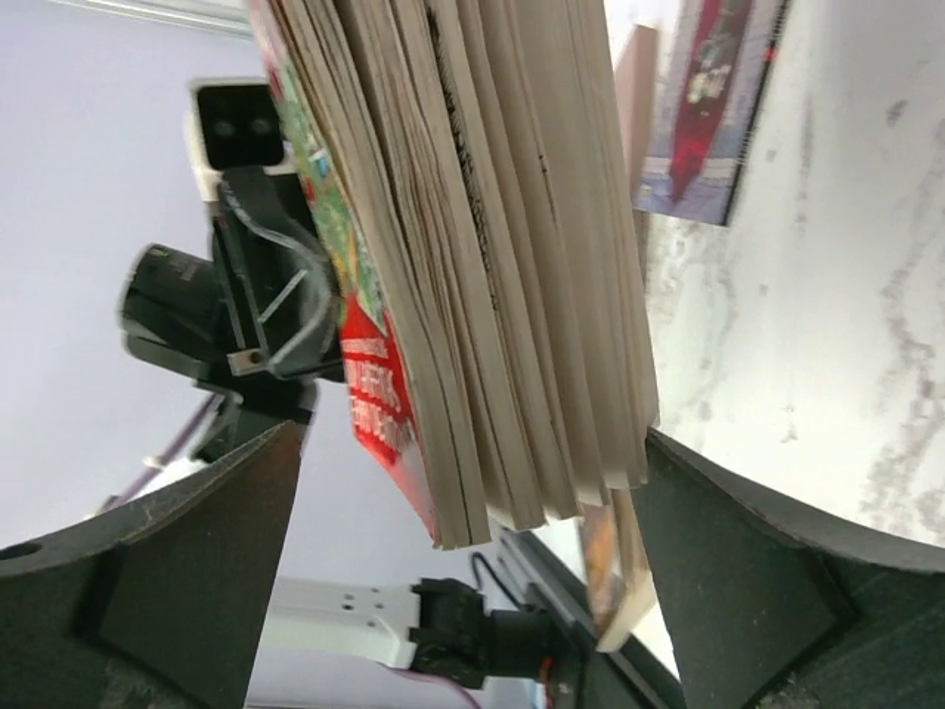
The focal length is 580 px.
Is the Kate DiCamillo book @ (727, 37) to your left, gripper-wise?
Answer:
no
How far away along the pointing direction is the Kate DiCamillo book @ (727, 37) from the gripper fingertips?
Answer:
32.3cm
